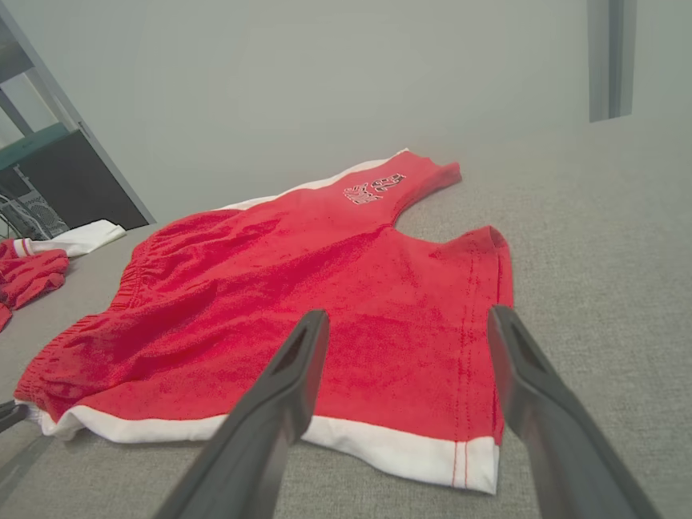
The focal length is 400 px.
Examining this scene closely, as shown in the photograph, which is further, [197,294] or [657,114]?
[657,114]

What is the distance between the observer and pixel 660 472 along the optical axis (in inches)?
4.71

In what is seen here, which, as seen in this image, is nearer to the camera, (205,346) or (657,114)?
(205,346)

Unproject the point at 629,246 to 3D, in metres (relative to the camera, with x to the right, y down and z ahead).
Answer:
(0.159, -0.008, 0.204)

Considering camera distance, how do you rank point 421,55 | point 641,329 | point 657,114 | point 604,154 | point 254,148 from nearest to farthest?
point 641,329, point 604,154, point 657,114, point 421,55, point 254,148

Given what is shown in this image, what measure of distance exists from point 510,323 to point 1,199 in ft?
5.532

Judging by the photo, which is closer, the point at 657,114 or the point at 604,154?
the point at 604,154

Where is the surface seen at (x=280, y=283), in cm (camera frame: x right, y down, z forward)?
(-4.4, 1.7, 28.0)

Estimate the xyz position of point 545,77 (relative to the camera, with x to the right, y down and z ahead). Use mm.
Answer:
(312, -288, 604)

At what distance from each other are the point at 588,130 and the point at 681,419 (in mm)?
307

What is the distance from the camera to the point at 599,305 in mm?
181

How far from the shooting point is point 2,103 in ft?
5.185

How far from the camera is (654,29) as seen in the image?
0.530 meters

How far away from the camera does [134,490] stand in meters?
0.208

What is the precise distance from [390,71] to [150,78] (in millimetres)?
432

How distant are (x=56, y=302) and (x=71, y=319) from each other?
79 mm

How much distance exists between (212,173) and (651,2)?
801 mm

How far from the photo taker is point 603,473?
0.055 metres

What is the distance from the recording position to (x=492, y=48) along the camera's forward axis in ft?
1.980

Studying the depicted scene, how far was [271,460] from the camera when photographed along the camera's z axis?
0.070 metres

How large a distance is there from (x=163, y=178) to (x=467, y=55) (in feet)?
2.133

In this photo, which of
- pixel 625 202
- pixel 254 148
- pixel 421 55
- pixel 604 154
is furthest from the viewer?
pixel 254 148

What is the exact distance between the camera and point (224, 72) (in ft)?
2.414
